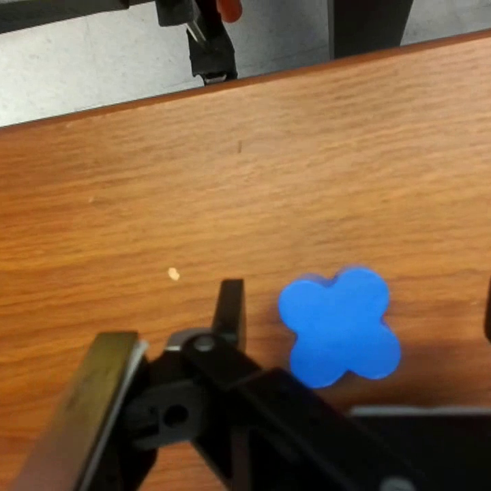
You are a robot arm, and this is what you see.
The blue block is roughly 3.0 cm across.
